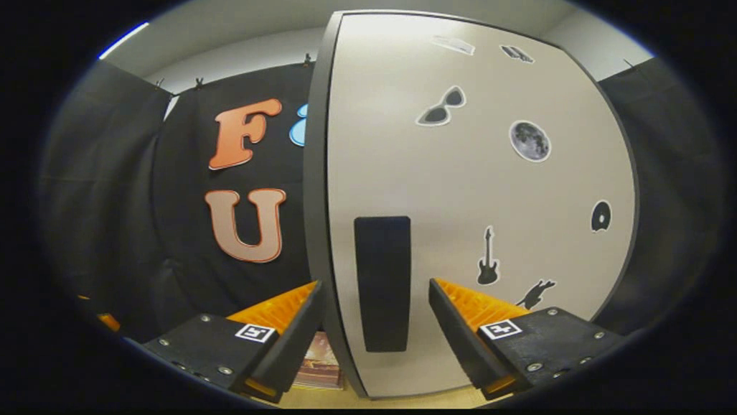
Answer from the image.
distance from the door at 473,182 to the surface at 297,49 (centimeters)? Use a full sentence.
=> Measured point to point, the door at 473,182 and the surface at 297,49 are 128.4 centimeters apart.
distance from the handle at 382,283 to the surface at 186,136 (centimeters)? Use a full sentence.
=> Measured point to point, the handle at 382,283 and the surface at 186,136 are 109.2 centimeters apart.
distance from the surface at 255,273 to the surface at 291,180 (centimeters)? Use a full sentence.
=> Measured point to point, the surface at 255,273 and the surface at 291,180 are 41.0 centimeters apart.
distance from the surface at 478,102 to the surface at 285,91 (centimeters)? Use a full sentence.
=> Measured point to point, the surface at 478,102 and the surface at 285,91 are 86.3 centimeters apart.
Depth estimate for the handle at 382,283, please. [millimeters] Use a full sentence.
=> From the lens, the handle at 382,283 is about 159 millimeters away.
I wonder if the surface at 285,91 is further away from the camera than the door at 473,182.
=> Yes
